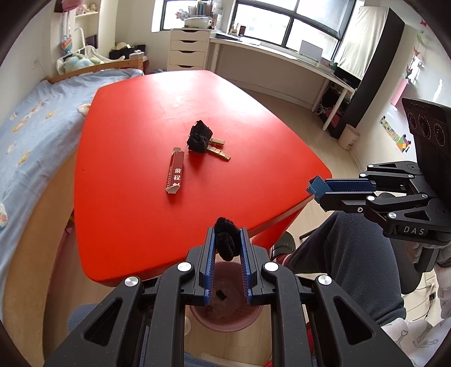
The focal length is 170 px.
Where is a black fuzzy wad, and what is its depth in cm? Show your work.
Pixel: (224, 241)
Edges: (226, 218), (229, 261)
Span in pixels = sqrt((229 - 226)^2 + (261 - 218)^2) = 43 px
Physical span ≈ 3.0 cm
Depth = focal length * physical span / span in pixels = 170 * 3.0 / 43 = 11.9 cm
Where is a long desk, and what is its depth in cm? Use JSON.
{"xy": [276, 53], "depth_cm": 105.5}
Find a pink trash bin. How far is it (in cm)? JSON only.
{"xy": [225, 310], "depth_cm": 51.8}
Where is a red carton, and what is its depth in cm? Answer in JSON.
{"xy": [176, 175], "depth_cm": 25.5}
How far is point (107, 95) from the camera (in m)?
0.422
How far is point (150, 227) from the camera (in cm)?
21.3
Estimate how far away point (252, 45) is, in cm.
109.3
